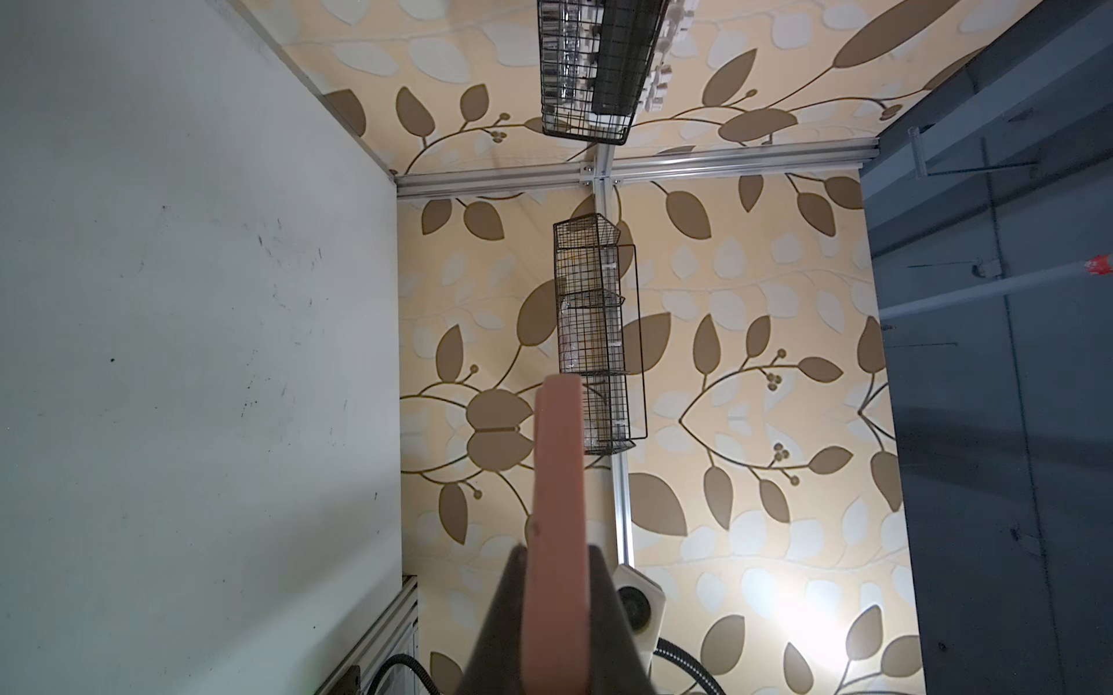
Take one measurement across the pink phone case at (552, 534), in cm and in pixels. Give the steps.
Physical size ≈ 1.1 cm
Edge pixels: (529, 534), (585, 534)
Apparent size = 585 - 529 = 56 px
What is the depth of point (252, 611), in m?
0.38
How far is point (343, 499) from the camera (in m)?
0.54
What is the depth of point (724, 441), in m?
0.75
